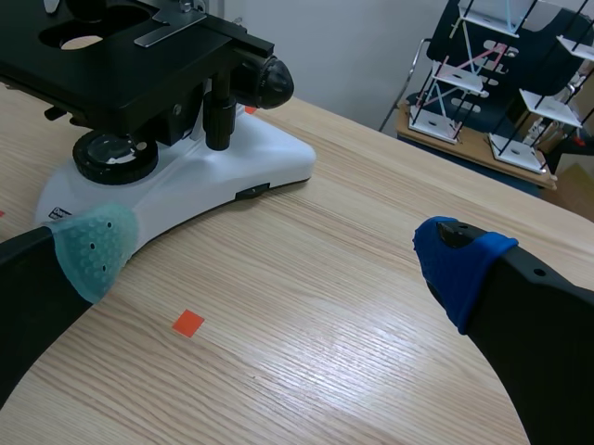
Which object has the greater depth, the spot at <342, 270> or the spot at <392, 220>?
The spot at <392, 220>
Which one's nearer, the spot at <283, 281> or the spot at <348, 161>?
The spot at <283, 281>
From where this photo was taken, how far away is the spot at <203, 402>?
26.8 cm
the spot at <248, 129> vs the spot at <358, 98>, which is further away
The spot at <358, 98>
